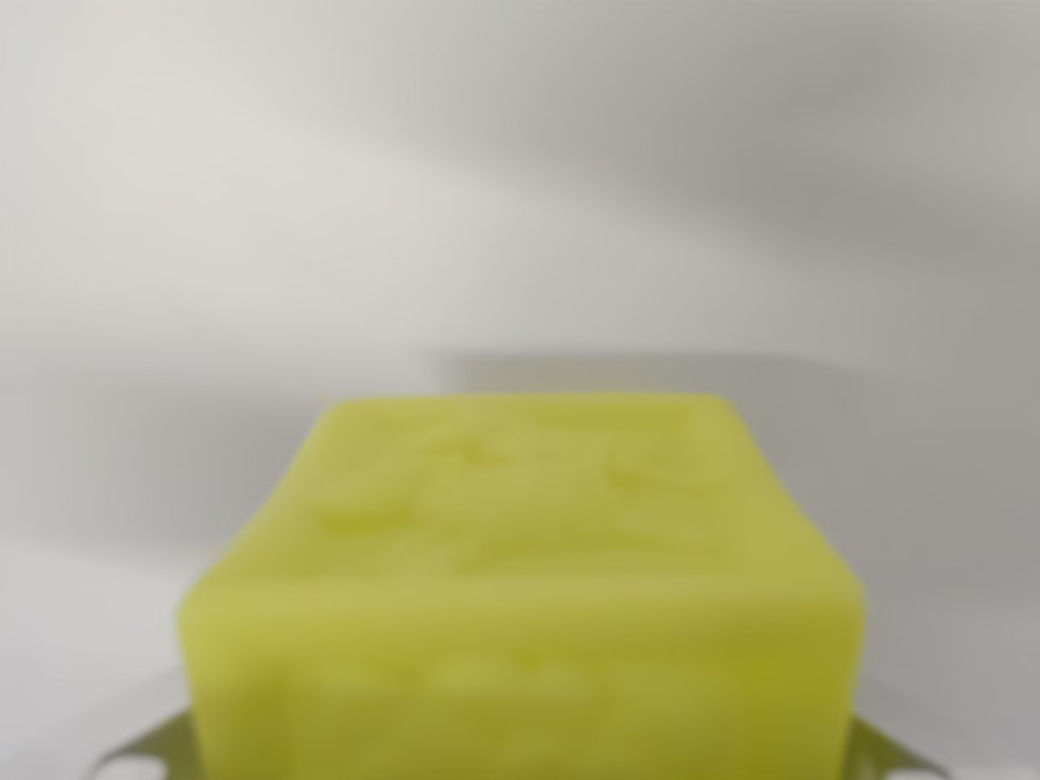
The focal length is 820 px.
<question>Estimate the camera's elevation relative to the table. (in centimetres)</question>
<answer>The lens's height over the table is 13.4 centimetres.</answer>
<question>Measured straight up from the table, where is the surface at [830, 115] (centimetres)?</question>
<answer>Relative to the table, the height of the surface at [830, 115] is 0.0 centimetres.</answer>
